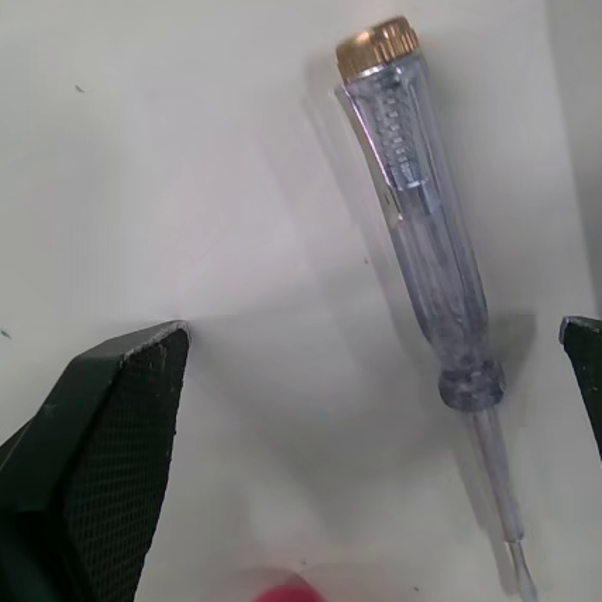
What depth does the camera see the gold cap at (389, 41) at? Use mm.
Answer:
80 mm.
